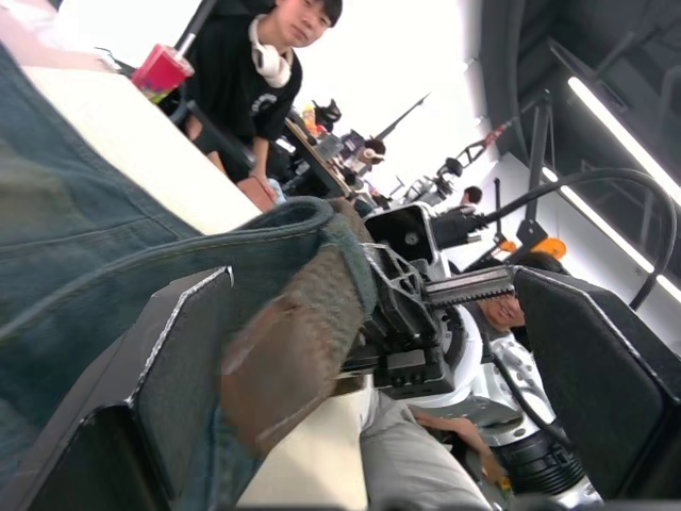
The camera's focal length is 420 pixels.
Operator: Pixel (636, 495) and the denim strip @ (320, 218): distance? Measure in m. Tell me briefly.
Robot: The real-world distance between pixel (636, 495) and the denim strip @ (320, 218) is approximately 0.106 metres.
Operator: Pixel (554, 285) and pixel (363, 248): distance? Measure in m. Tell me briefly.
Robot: The real-world distance between pixel (554, 285) and pixel (363, 248) is approximately 0.070 metres.
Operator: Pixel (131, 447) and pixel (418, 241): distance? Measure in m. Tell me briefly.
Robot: The real-world distance between pixel (131, 447) and pixel (418, 241) is approximately 0.214 metres.
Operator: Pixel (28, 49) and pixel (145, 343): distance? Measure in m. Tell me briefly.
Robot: The real-world distance between pixel (28, 49) and pixel (145, 343) is approximately 0.431 metres.
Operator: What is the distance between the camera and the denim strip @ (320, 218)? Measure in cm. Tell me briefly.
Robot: Along the camera's viewing axis, the denim strip @ (320, 218) is 14.2 centimetres out.
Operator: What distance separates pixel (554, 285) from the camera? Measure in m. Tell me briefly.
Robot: In camera coordinates, pixel (554, 285) has a depth of 0.086 metres.
